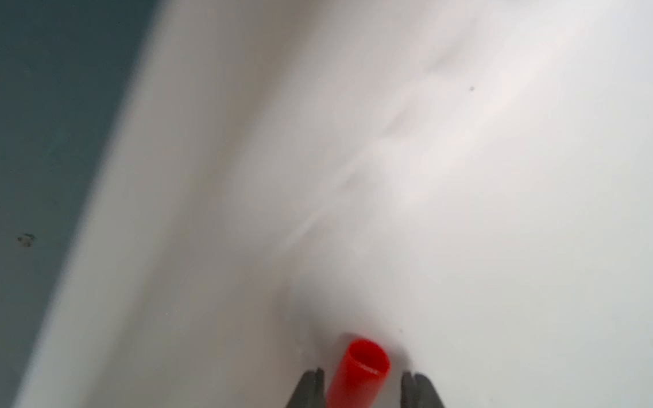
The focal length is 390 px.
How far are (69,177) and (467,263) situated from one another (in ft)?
0.371

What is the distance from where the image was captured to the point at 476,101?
0.233ft

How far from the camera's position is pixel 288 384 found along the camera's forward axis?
0.454ft

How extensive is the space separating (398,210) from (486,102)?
31 millimetres

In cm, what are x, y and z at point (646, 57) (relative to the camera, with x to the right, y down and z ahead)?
(5.2, -2.2, 5.6)

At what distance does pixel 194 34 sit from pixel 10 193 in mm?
87

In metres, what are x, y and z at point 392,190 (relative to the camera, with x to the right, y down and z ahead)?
(0.016, -0.003, 0.089)

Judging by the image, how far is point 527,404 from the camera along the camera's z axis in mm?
100

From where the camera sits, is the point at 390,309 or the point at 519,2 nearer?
the point at 519,2

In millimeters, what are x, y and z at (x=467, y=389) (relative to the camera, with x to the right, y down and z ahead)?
(39, 47, 105)

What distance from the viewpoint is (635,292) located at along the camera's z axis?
7.4 centimetres

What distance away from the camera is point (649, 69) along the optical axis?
56mm

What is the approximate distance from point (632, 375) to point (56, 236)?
0.165 metres

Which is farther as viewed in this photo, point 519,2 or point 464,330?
point 464,330

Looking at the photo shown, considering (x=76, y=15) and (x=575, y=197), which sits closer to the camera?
(x=575, y=197)

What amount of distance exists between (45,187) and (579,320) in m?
0.150

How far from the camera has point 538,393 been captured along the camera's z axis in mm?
97

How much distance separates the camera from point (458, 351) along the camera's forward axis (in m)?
0.101

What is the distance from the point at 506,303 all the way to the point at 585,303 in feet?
0.054

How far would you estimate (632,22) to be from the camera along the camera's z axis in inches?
2.14

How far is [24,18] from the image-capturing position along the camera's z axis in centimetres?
10.0
